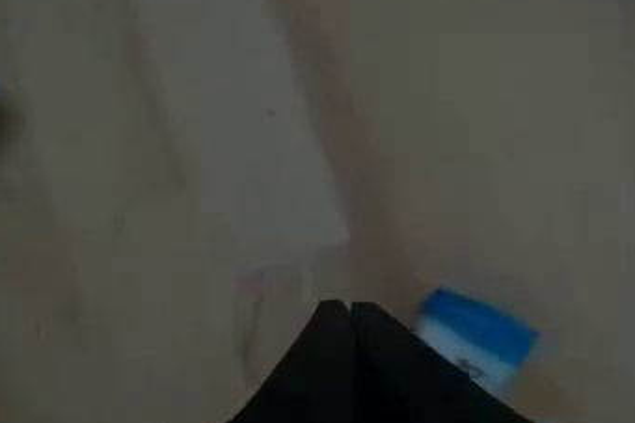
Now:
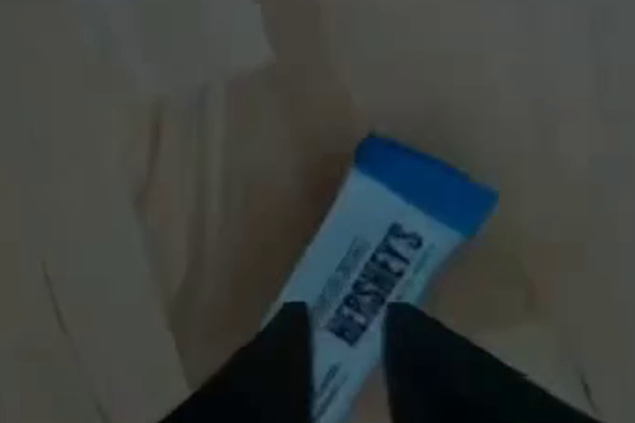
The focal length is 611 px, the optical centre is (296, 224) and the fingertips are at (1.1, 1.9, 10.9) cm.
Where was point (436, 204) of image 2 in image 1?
[492, 344]
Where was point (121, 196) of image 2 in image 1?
[227, 347]
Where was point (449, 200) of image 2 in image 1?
[501, 341]
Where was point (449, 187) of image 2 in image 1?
[501, 331]
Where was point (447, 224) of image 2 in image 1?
[501, 359]
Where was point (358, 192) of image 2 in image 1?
[433, 336]
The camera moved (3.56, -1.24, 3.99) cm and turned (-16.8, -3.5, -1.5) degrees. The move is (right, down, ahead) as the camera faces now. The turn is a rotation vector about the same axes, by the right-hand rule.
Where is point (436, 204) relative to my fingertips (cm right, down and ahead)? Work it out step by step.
Match in image 1: (492, 344)
Lens distortion: small
Without the rotation = (492, 344) rotated by (16.8, 3.5, 1.5) degrees = (530, 169)
Disparity in x = 530 − 436 = 94 px
Pixels from centre = 530 − 296 = 234 px
Depth = (focal length × move right − pixels from centre × move ahead) / disparity = (611 × 3.56 − 234 × 3.99) / 94 = (2175.16 − 933.66) / 94 = 1241.5 / 94 = 13.2 cm
Right of the camera = (x − centre x) × depth / focal length = (436 − 296) × 13.2 / 611 = 3.0 cm
Down from the camera = (y − centre y) × depth / focal length = (204 − 224) × 13.2 / 611 = -0.4 cm
Offset = (right, down, depth) − fingertips = (3.0, -0.4, 13.2) − (1.1, 1.9, 10.9) = (1.9, -2.3, 2.3) cm
Between the fingers? no
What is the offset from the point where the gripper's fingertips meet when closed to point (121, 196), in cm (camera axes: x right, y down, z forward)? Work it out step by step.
Match in image 1: (227, 347)
Lens distortion: small
Without the rotation = (227, 347) rotated by (16.8, 3.5, 1.5) degrees = (265, 165)
Disparity in x = 265 − 121 = 144 px
Pixels from centre = 265 − 296 = -31 px
Depth = (focal length × move right − pixels from centre × move ahead) / disparity = (611 × 3.56 − (-31) × 3.99) / 144 = (2175.16 − (-123.69)) / 144 = 2298.85 / 144 = 16.0 cm
Right of the camera = (x − centre x) × depth / focal length = (121 − 296) × 16.0 / 611 = -4.6 cm
Down from the camera = (y − centre y) × depth / focal length = (196 − 224) × 16.0 / 611 = -0.7 cm
Offset = (right, down, depth) − fingertips = (-4.6, -0.7, 16.0) − (1.1, 1.9, 10.9) = (-5.7, -2.6, 5.1) cm
Between the fingers? no
